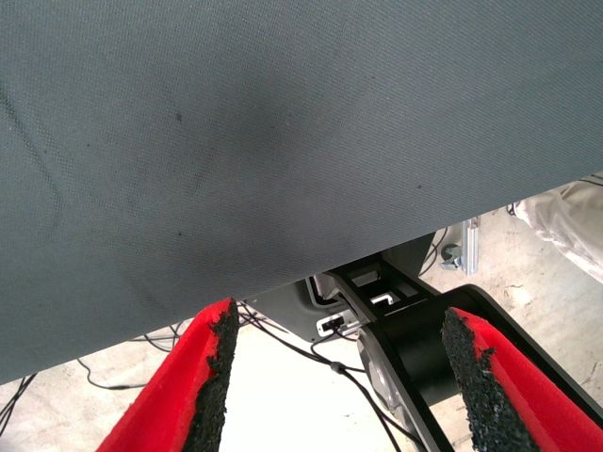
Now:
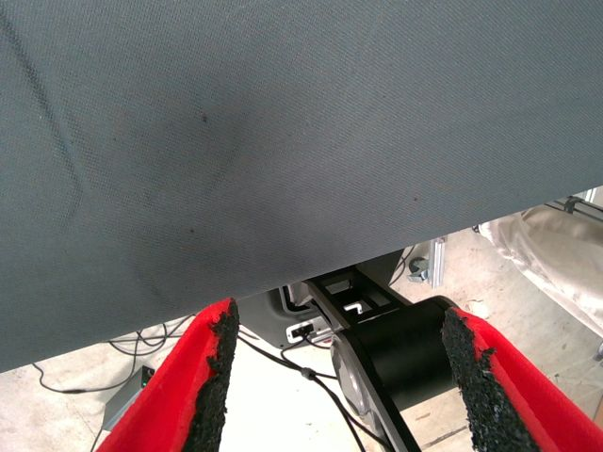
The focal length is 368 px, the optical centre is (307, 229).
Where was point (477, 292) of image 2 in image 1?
[515, 277]
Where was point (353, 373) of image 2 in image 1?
[380, 367]
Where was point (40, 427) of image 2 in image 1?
[92, 421]
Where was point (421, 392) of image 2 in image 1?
[453, 385]
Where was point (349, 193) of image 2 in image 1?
[344, 185]
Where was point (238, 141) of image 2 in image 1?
[218, 138]
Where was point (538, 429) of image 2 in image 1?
on the gripper
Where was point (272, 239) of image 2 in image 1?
[265, 238]
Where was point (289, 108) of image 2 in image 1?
[269, 99]
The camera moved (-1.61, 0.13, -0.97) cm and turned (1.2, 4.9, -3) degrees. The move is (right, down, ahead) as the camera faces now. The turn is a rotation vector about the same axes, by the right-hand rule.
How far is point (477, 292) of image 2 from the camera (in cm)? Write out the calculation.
Match in image 1: (515, 277)
Lens distortion: small
With the camera's turn undone = (515, 277) rotated by (-1.2, -4.9, 3) degrees = (473, 292)
Disparity in x = 473 - 477 = -4 px, too small to triangulate
Depth by eye: about 154.3 cm
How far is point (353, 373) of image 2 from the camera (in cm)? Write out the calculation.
Match in image 1: (380, 367)
Lens distortion: small
With the camera's turn undone = (380, 367) rotated by (-1.2, -4.9, 3) degrees = (341, 377)
Disparity in x = 341 - 353 = -12 px
Pixels from centre = 341 - 307 = 34 px
Depth = (focal length * move right - pixels from centre * move ahead) / disparity = (368 * (-1.61) - 34 * (-0.97)) / (-12) = (-592.48 - (-32.98)) / (-12) = -559.5 / (-12) = 46.6 cm
